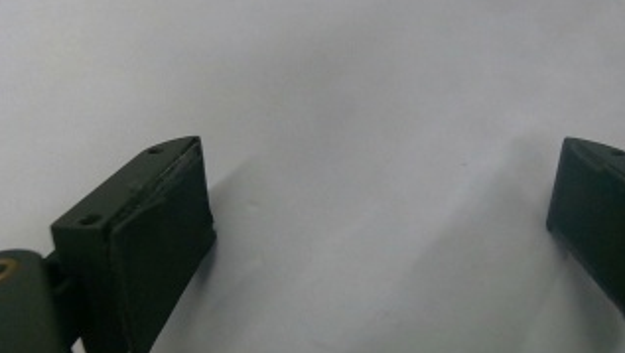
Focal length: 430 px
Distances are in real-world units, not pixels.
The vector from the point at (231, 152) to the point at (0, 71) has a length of 7.2 centimetres.
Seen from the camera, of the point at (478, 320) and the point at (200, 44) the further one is the point at (200, 44).
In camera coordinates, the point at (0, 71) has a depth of 12.7 centimetres.
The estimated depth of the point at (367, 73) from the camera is 11.9 centimetres.
